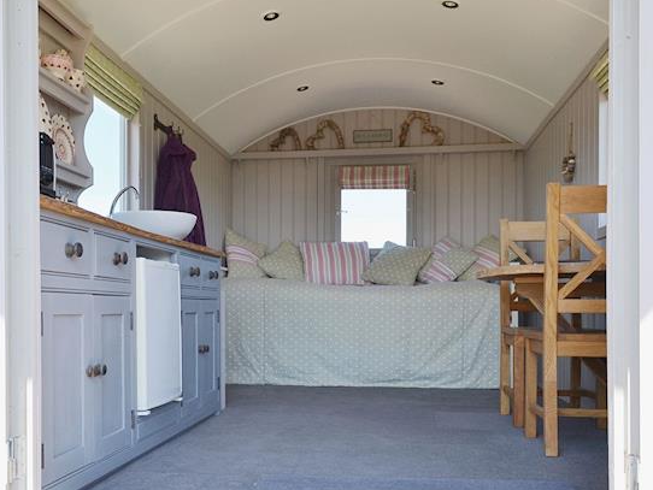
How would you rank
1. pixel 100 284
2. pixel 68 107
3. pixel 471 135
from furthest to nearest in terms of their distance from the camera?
pixel 471 135 > pixel 68 107 > pixel 100 284

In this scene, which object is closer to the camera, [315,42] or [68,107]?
[68,107]

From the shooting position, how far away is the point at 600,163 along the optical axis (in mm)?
3688

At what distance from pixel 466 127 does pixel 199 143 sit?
2.46 m

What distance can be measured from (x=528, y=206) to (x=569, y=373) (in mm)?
1956

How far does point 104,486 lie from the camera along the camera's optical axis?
6.87 ft

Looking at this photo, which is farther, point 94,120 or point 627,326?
point 94,120

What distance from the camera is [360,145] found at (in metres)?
6.24

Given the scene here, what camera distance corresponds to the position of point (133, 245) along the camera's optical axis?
248cm

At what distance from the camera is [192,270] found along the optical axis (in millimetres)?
3133

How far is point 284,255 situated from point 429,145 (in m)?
1.70

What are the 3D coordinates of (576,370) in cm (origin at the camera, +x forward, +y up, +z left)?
(346, -65, -130)

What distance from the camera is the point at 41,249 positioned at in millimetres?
1815

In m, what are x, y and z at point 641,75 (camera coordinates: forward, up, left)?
(1.38, 0.35, -0.65)

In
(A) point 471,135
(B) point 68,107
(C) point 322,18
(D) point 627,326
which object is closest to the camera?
(D) point 627,326

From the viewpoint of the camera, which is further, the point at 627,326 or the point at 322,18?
the point at 322,18

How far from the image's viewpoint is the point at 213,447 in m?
2.69

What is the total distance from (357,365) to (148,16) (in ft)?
8.95

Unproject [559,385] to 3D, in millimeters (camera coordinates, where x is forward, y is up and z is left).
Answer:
(4315, -914, -1511)

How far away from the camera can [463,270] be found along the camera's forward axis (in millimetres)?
5477

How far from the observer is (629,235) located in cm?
146

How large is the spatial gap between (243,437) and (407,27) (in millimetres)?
2772

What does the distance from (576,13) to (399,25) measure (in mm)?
1179
